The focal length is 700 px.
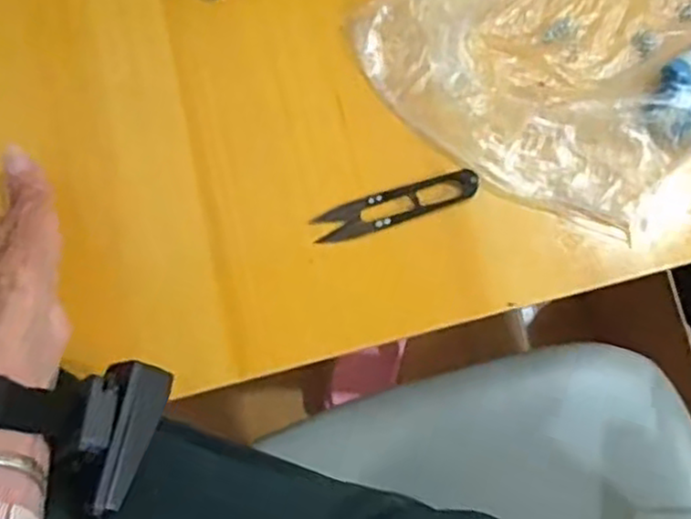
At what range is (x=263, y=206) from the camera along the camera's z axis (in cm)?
42.8

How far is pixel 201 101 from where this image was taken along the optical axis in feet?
1.462

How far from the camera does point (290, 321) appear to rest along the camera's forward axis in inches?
16.45

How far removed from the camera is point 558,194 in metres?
0.425

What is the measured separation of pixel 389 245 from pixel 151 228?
0.144 metres

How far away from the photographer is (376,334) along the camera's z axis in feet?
1.374

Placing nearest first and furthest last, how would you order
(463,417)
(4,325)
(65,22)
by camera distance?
(4,325) → (65,22) → (463,417)

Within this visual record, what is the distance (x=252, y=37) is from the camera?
45.3cm

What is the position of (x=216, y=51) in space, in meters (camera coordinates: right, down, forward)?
(-0.083, -0.137, 0.453)

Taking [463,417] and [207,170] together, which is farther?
[463,417]

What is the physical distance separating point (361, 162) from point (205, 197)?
0.098m

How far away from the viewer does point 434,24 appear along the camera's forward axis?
0.439 meters

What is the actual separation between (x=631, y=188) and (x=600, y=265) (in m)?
0.051

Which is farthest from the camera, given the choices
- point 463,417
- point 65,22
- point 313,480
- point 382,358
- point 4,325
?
point 382,358

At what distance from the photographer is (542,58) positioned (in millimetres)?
443

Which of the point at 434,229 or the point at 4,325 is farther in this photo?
the point at 434,229

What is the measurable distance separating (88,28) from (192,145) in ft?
0.356

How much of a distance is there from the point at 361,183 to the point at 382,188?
13 mm

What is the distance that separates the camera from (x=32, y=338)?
34.2 centimetres

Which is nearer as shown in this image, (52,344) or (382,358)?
(52,344)

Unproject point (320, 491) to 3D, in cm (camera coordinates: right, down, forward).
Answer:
(-1.3, 13.2, 41.4)

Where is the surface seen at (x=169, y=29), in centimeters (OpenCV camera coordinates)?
(-11.5, -15.2, 45.6)

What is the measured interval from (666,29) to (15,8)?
427mm
